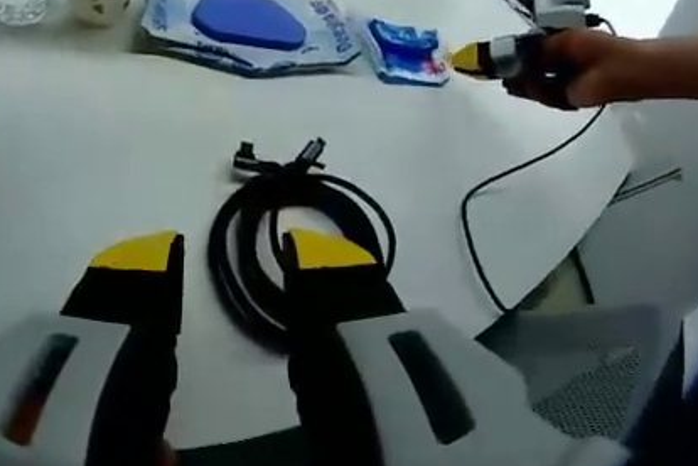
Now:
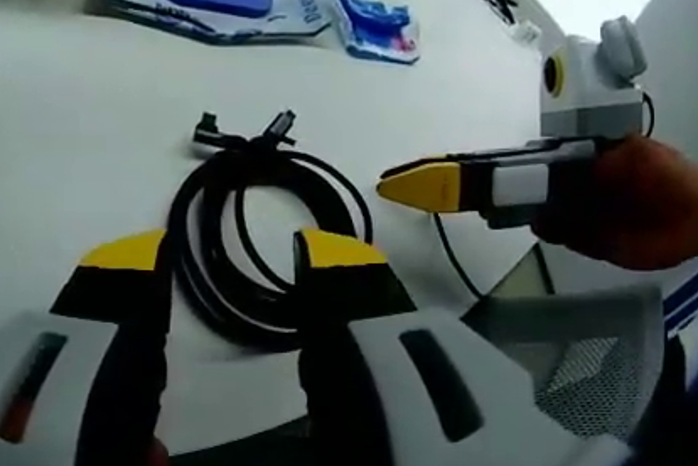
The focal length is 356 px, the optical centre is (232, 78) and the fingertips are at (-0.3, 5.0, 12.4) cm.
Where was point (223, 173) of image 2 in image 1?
[258, 195]
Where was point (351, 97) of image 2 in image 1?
[381, 121]
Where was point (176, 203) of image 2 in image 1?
[216, 223]
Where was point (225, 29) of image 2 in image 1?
[261, 63]
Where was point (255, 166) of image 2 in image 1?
[288, 188]
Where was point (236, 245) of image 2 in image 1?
[270, 260]
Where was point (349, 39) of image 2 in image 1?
[380, 66]
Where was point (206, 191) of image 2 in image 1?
[243, 212]
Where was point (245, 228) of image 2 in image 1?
[278, 244]
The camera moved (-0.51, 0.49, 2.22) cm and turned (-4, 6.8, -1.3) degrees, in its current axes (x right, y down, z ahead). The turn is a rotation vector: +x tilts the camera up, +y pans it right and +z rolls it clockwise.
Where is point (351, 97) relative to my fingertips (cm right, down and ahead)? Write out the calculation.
Same point in image 1: (381, 121)
Lens distortion: too large to triangulate
Estimated depth ≈ 29.2 cm
Right of the camera ≈ 10.1 cm
Down from the camera ≈ 1.6 cm
Offset = (right, down, depth) - fingertips = (10.1, 1.6, 29.2) - (-0.3, 5.0, 12.4) = (10.4, -3.4, 16.8) cm
If I closed now, would that point be between the fingertips? no
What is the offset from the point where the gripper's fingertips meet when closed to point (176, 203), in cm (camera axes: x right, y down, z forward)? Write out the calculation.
Same point in image 1: (216, 223)
Lens distortion: small
Without the rotation = (216, 223) rotated by (4, -6.8, 1.3) degrees = (171, 196)
Disparity in y = 196 - 203 = -7 px, too small to triangulate
Estimated depth ≈ 16.4 cm
Right of the camera ≈ -2.8 cm
Down from the camera ≈ 6.1 cm
Offset = (right, down, depth) - fingertips = (-2.8, 6.1, 16.4) - (-0.3, 5.0, 12.4) = (-2.5, 1.1, 4.0) cm
If I closed now, would that point be between the fingertips? no
